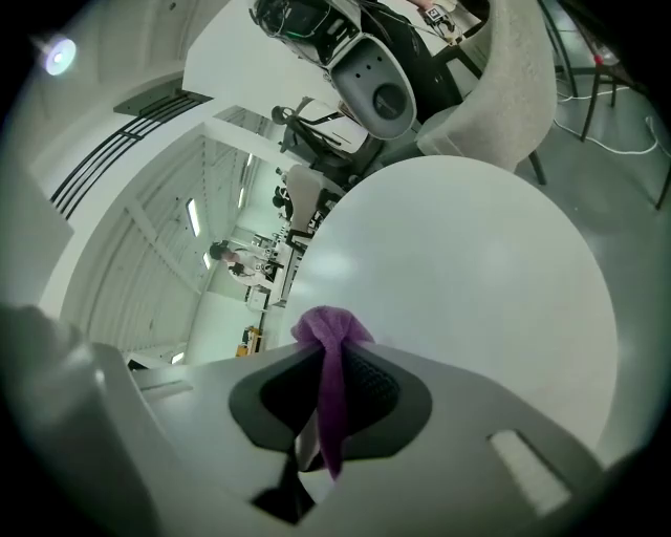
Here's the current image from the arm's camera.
**What depth does the camera see the surface at <458, 249> at?**
9.7 centimeters

**From this vantage point, how far off is the surface at <375, 155>?**
165.6 centimeters

**Tell me the distance from the viewpoint to the surface at <255, 138>.**
186.3 centimeters

**Guess how far the surface at <319, 179> is from the lens.**
71.9 centimeters

**Which is closer: the surface at <291, 126>, the surface at <309, 189>?**
the surface at <309, 189>

**Depth reading at the surface at <323, 239>?**
32.5 centimeters

